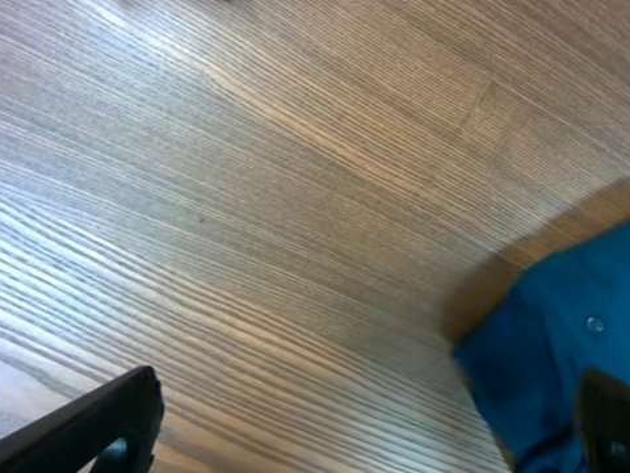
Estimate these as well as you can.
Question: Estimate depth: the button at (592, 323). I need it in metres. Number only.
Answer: 0.300

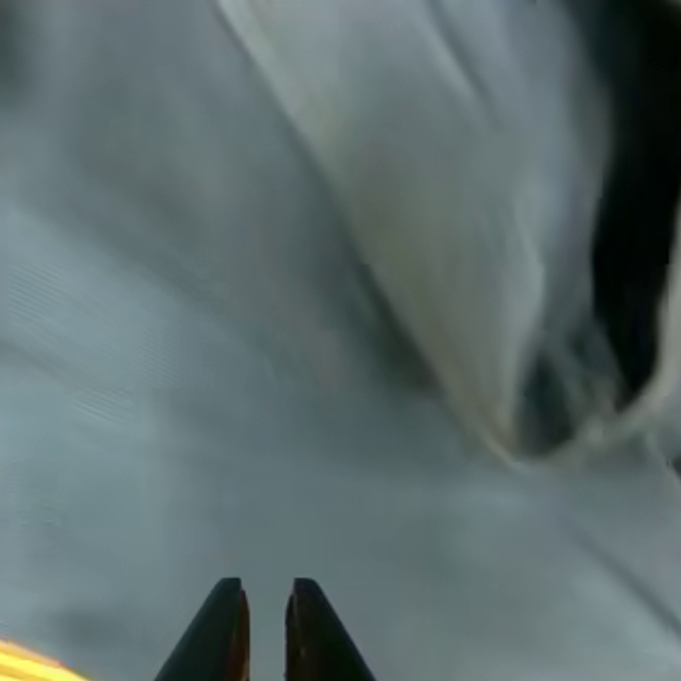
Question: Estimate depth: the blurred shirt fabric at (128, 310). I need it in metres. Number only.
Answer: 0.144

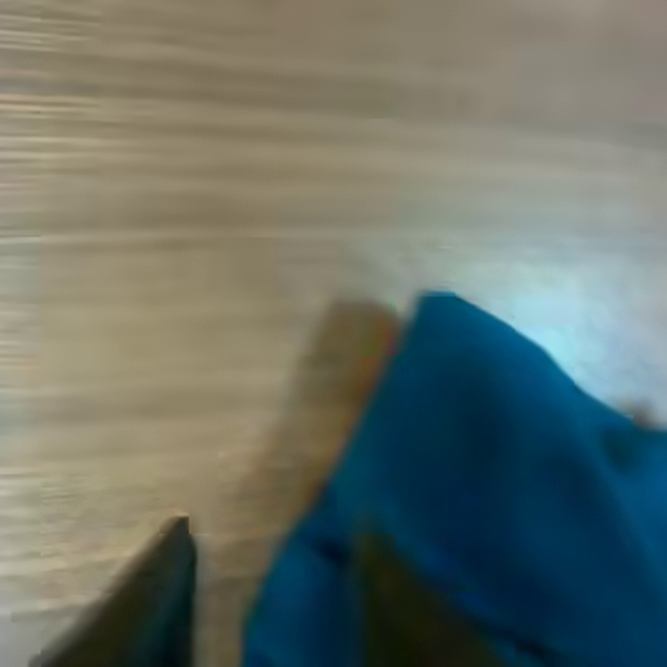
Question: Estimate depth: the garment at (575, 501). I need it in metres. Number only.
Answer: 0.205

